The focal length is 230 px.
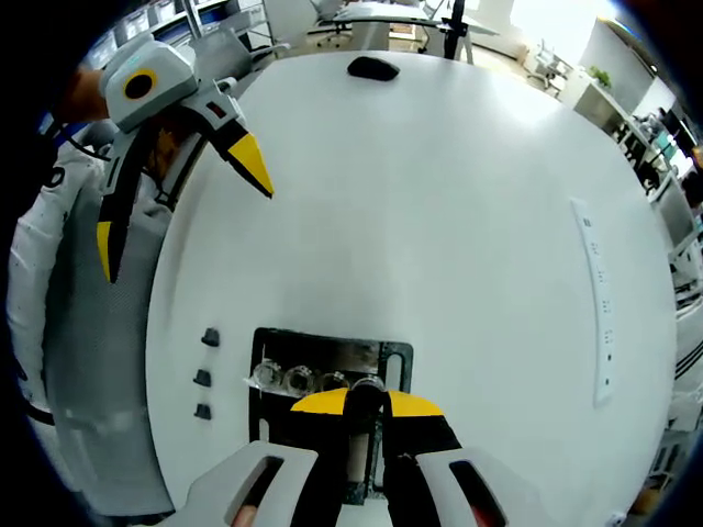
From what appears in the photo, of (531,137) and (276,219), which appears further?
(531,137)

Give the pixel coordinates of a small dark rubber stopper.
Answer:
[360,401]

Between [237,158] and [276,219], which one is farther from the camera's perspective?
[276,219]

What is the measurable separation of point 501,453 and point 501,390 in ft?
0.244

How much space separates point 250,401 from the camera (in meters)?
0.172

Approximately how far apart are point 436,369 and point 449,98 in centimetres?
41.2

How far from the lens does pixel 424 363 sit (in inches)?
7.23

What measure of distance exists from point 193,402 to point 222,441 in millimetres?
51

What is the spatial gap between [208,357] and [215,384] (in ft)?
0.093

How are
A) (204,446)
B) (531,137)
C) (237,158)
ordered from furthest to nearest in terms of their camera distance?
(531,137), (204,446), (237,158)

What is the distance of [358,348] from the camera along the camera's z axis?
0.147m

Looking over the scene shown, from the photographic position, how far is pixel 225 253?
0.703 feet

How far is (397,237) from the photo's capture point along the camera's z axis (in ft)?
0.705

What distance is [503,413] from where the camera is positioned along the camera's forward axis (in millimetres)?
167

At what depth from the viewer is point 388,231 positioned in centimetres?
21.7

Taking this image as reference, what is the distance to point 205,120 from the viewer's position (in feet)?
0.337

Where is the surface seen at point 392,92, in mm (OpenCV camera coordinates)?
(49, -307, 288)

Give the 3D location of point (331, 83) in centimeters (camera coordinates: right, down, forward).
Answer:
(-5.6, -34.7, 30.1)
